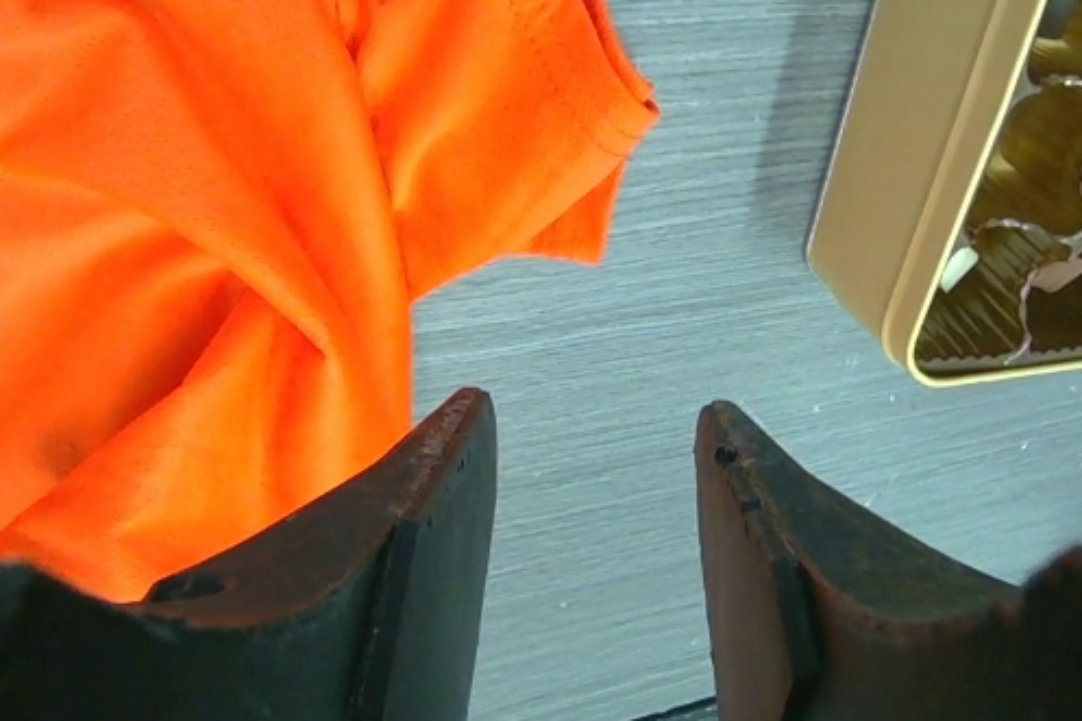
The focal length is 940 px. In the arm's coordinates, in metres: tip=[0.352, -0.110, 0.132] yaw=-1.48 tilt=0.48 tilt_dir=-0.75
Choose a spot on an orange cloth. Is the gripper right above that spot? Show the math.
Orange cloth: pixel (103, 155)
Going straight down, the gripper lands at: (453, 170)
Error right in the image ≈ -0.072 m
Error up in the image ≈ 0.017 m
Image right, in the arm's axes = (cos(yaw), sin(yaw)) = (cos(-1.48), sin(-1.48)) = (0.091, -0.996)
Image up, in the arm's axes = (-sin(yaw), cos(yaw)) = (0.996, 0.091)
Move = error right · image right + error up · image up = -0.072 · (0.091, -0.996) + 0.017 · (0.996, 0.091) = (0.010, 0.073) m
New position = tip + move = (0.352, -0.110) + (0.010, 0.073) = (0.362, -0.037) m
Distance to move = √(0.010² + 0.073²) = 0.074 m
Lined up (within 0.02 m)? 0.074 ≥ 0.02, so no
